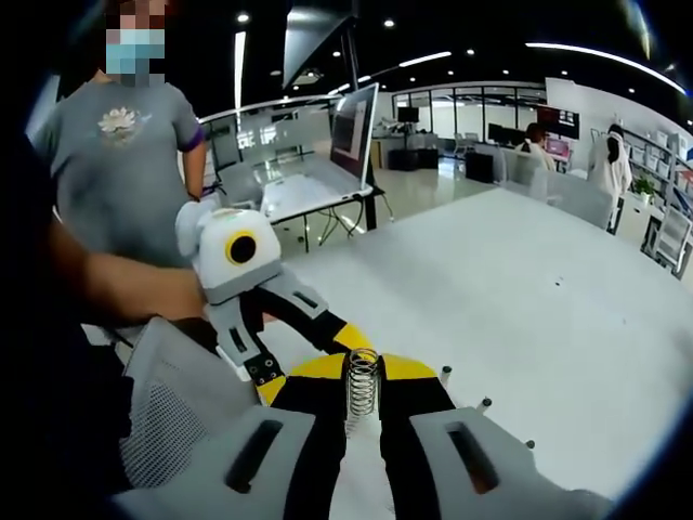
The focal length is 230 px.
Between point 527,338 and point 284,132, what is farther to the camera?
point 284,132

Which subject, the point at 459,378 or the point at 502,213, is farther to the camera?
the point at 502,213

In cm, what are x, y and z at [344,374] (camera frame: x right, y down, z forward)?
(-0.5, 5.3, 9.2)

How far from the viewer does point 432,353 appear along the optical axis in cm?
30.0

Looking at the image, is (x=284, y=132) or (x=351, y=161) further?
(x=284, y=132)

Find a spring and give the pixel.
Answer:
(363, 400)

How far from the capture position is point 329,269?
0.52 metres

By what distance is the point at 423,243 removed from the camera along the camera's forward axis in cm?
58.2

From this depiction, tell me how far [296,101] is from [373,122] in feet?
18.22

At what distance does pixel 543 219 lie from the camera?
0.65 m

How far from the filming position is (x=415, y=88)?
4633 mm

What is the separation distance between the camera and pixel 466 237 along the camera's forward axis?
0.58m

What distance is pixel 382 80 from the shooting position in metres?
4.63

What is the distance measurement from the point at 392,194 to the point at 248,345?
11.562 ft

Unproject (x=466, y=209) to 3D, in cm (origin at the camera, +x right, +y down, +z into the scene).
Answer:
(41.0, -17.0, 76.6)

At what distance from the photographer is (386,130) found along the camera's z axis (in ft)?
15.87

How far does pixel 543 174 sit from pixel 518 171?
0.99 metres

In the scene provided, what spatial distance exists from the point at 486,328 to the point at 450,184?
4064mm
